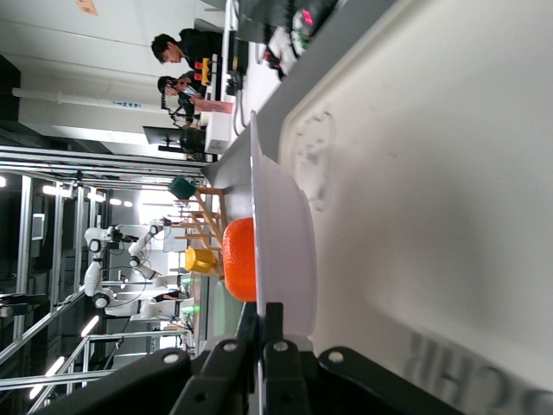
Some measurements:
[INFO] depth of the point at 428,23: 6.9 inches
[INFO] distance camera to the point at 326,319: 10.3 inches
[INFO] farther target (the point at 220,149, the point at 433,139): The point at 220,149
